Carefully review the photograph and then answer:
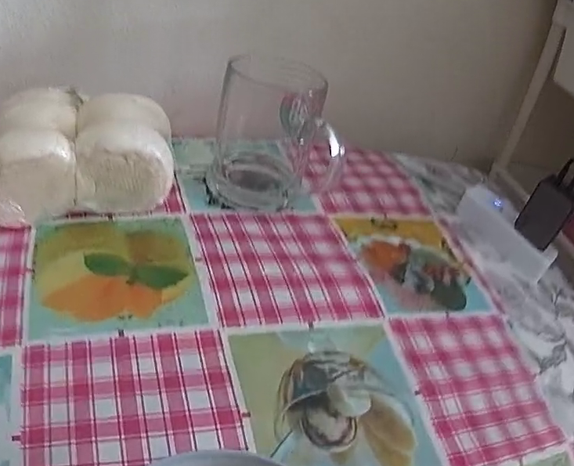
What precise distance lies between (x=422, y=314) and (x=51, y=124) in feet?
1.027

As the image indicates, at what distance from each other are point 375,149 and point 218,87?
0.711 feet

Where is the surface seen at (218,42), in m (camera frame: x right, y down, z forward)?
(-0.061, -0.203, 0.475)

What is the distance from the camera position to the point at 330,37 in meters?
0.508

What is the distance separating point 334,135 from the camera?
0.352 m

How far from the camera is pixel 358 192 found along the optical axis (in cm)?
47.3

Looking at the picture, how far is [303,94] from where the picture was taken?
1.148 ft

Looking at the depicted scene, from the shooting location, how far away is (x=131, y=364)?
0.260 m

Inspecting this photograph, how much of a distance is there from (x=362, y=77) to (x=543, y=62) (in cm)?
26.0

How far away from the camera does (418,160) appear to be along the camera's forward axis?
0.574 meters

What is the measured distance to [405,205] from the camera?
478 mm

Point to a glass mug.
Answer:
[268, 127]

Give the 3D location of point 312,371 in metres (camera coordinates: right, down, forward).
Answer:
(0.017, 0.084, 0.289)

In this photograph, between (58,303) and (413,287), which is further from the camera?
(413,287)

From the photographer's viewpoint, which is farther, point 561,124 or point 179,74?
point 561,124

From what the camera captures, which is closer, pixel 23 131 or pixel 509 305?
pixel 23 131

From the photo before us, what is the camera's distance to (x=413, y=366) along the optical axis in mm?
315

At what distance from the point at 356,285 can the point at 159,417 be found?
7.16 inches
